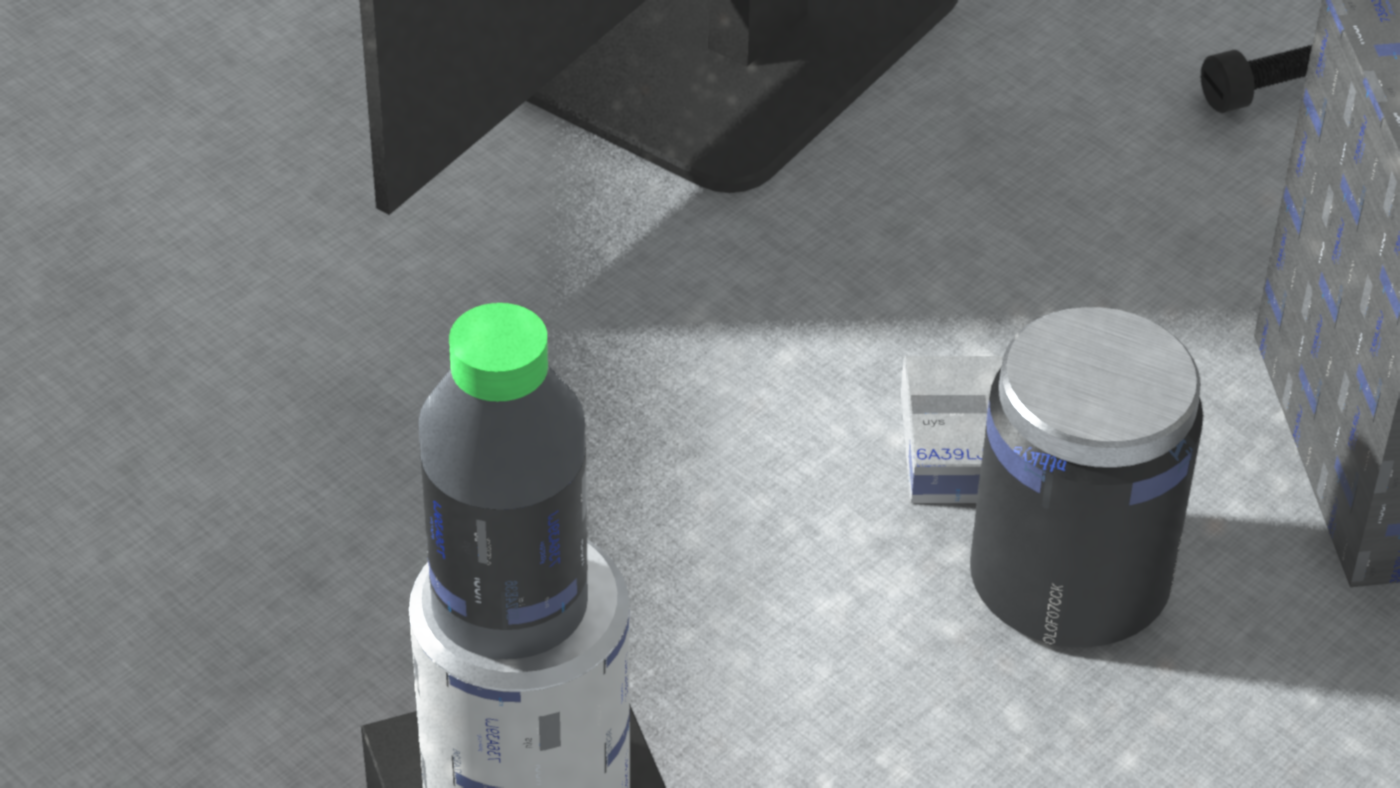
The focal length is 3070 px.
What's the depth to the bolt near 1244,77?
Options: 2.70 metres | 1.56 metres | 8.15 metres | 4.69 metres
Answer:
1.56 metres
Who is nearer to the camera, the jar near 1085,476 or the bottle near 504,490?
Options: the bottle | the jar
Answer:
the bottle
Is the can near 528,699 out past 0.8 metres from the camera?
Options: No | Yes
Answer:
Yes
From the viewpoint of this shot, is the surface at 269,314 under 1 metre away?
Options: Yes | No
Answer:
No
How far back from the lens is the surface at 682,623?
Options: 0.34 metres | 0.84 metres | 1.33 metres | 0.53 metres
Answer:
1.33 metres
Estimate depth: the surface at 277,414.
Options: 0.48 metres | 1.42 metres | 2.43 metres | 0.83 metres
Answer:
1.42 metres
Looking at this photo, what's the depth of the surface at 885,502?
Options: 1.38 metres | 2.42 metres | 0.79 metres
Answer:
1.38 metres
